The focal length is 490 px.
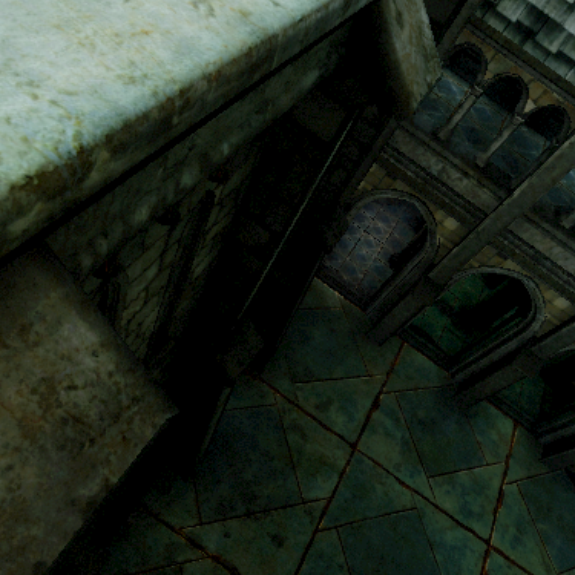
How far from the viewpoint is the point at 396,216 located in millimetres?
18522

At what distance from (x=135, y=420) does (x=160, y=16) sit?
1.23 m

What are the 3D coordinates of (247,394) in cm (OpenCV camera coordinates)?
(-99, 273, 1229)

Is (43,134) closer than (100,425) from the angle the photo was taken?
Yes

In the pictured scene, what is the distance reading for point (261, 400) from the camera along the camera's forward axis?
12331mm

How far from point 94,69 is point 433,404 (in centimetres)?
1433

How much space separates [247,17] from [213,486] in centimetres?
1068

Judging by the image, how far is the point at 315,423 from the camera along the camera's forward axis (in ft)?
41.0

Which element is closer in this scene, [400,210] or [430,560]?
[430,560]

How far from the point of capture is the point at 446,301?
55.8ft

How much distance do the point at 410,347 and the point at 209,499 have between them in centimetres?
759

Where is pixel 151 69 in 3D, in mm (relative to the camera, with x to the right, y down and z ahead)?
(-374, -596, 1375)

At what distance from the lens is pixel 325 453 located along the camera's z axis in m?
12.2

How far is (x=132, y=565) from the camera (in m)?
9.50

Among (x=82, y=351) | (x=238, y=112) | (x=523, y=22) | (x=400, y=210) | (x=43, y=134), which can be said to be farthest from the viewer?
(x=400, y=210)

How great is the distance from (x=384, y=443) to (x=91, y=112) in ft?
42.5

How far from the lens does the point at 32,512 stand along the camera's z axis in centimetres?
124

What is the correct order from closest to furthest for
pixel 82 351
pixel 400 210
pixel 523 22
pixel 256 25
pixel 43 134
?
pixel 43 134
pixel 82 351
pixel 256 25
pixel 523 22
pixel 400 210

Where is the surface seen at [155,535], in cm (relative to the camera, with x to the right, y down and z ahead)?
(-268, 508, 990)

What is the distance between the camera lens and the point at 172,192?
2.11m

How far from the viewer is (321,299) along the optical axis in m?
14.8

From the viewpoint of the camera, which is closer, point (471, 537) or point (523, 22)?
point (523, 22)

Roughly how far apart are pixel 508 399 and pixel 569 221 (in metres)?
7.31
